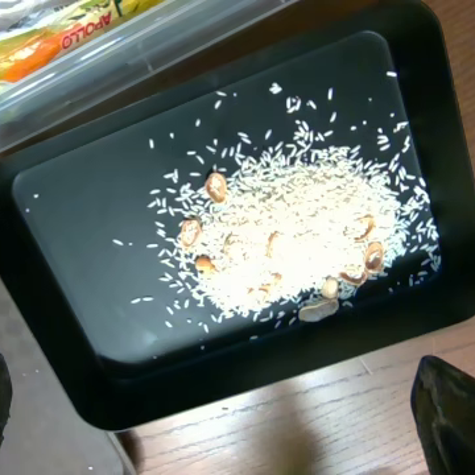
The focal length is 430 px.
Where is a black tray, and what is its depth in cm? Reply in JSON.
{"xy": [56, 199], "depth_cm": 27.7}
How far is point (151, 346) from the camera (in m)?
0.31
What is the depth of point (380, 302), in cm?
29.1
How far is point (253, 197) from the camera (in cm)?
27.2
